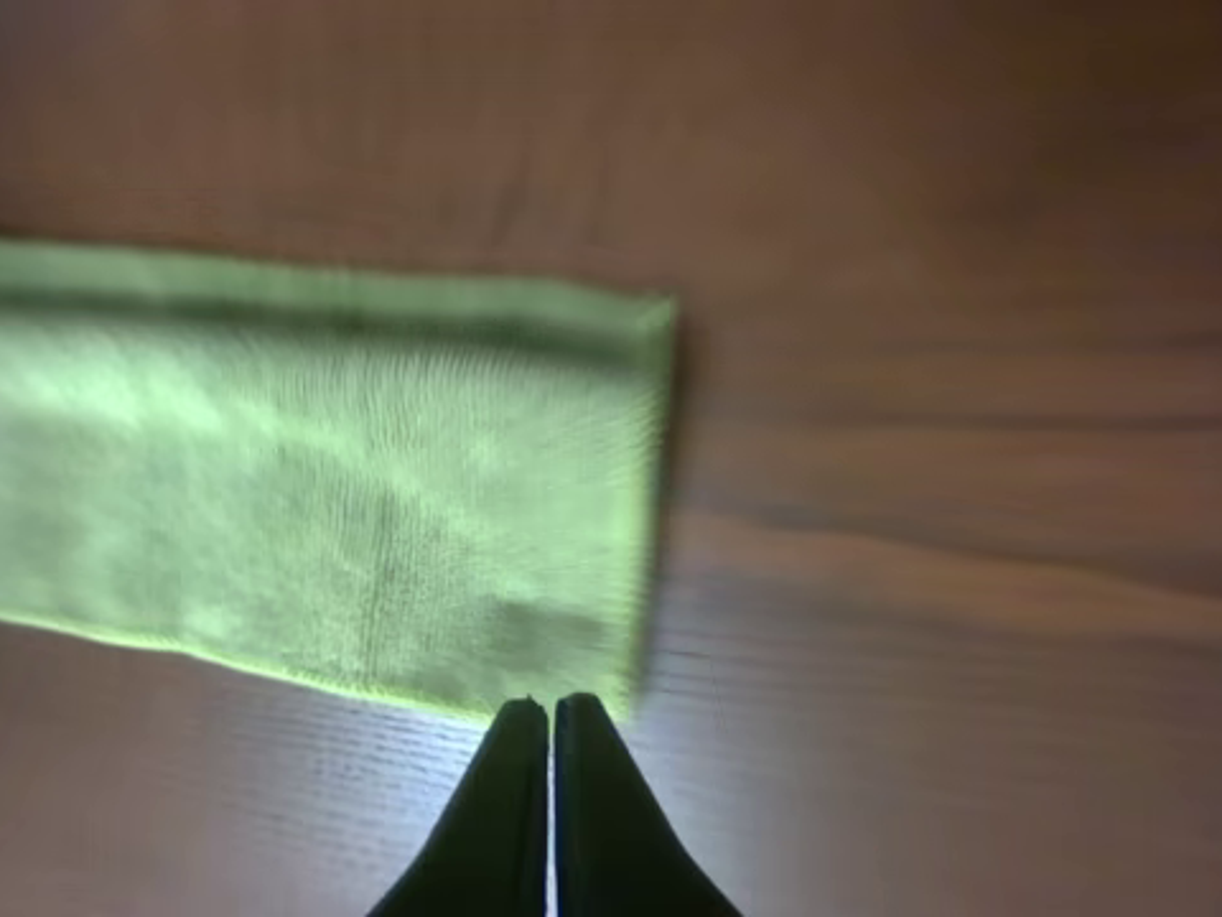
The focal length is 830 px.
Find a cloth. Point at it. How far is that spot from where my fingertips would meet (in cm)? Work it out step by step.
Where the fingertips would meet: pixel (538, 758), depth: about 9.5 cm
Cloth: pixel (296, 472), depth: about 23.6 cm
Ahead = object depth - fingertip depth = 23.6 - 9.5 = 14.1 cm
Right of the fingertips: about -6.9 cm
Down from the fingertips: about -3.0 cm
Distance = sqrt(ahead^2 + right^2 + down^2) = sqrt(14.1^2 + (-6.9)^2 + (-3.0)^2) = 16.0 cm
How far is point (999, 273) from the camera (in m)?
0.177
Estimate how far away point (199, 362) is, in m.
0.239
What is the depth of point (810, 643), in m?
0.202
